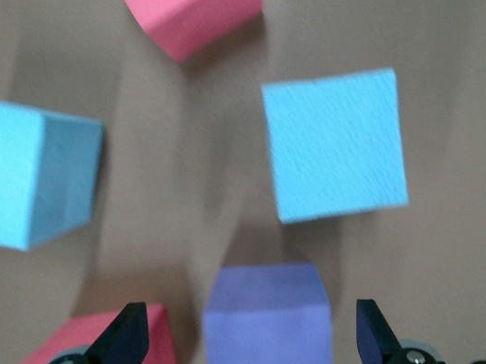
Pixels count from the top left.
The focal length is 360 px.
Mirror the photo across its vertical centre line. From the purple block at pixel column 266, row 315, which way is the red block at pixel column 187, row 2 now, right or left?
right

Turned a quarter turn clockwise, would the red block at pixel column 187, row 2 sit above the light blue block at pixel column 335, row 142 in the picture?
yes

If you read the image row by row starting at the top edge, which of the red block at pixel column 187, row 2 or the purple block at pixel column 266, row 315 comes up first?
the red block

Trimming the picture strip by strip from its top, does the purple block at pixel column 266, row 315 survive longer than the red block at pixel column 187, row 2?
yes

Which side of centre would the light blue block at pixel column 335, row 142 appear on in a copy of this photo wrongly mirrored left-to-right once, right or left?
left

